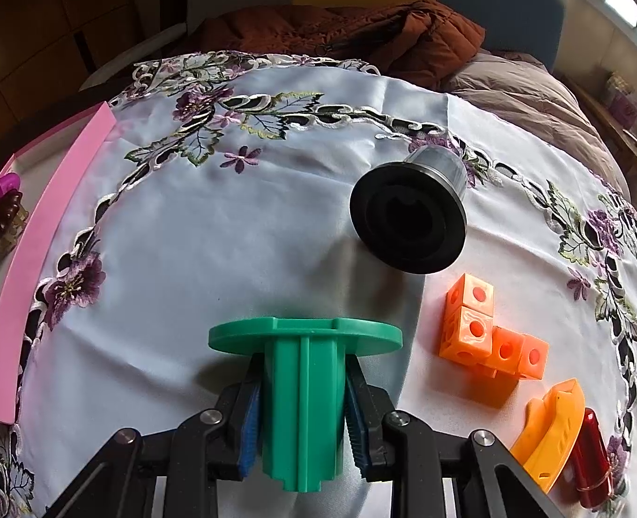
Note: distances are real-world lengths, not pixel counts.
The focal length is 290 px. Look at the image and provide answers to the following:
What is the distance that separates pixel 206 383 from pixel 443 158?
0.526 feet

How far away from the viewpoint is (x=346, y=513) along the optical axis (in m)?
0.085

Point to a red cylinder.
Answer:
[591, 459]

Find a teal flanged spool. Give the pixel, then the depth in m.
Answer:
(305, 377), 0.085 m

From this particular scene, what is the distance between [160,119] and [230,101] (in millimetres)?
72

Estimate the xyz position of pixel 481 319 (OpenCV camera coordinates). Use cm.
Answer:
(7.7, 2.6, 11.7)

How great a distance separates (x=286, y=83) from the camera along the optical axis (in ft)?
0.829

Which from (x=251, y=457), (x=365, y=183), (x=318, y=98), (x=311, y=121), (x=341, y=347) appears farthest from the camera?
(x=318, y=98)

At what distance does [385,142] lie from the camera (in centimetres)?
20.4

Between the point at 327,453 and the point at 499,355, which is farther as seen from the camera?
the point at 499,355

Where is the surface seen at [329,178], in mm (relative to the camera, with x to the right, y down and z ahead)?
(7, -52, 180)

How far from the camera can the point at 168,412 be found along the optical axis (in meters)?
0.102

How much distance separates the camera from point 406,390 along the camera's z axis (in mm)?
116

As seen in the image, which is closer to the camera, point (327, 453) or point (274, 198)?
point (327, 453)

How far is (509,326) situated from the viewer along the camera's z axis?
13.6cm

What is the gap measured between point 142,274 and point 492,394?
0.644 feet

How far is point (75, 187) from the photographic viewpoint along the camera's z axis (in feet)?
0.573

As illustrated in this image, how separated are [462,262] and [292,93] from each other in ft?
0.686

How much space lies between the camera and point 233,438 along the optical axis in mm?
65
